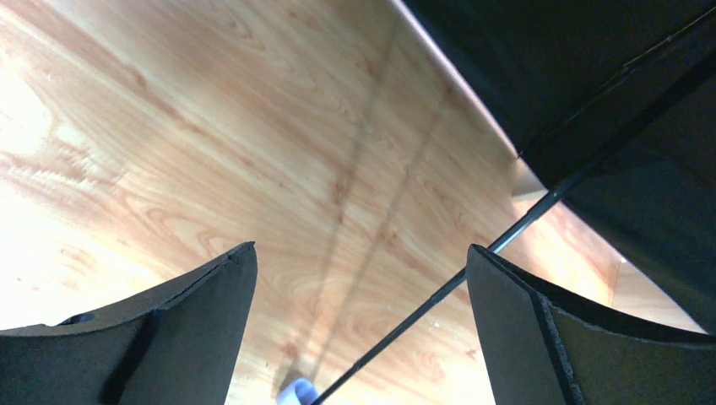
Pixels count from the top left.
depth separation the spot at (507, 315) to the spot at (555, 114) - 46.8 centimeters
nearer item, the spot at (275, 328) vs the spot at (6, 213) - the spot at (6, 213)
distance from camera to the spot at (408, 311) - 43.3 centimeters
